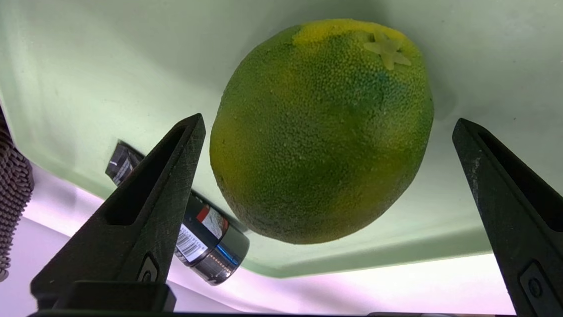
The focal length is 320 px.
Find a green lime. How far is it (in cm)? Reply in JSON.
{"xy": [323, 131], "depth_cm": 7.0}
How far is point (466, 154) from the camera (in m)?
0.110
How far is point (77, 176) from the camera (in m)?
0.295
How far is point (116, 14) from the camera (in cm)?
13.5
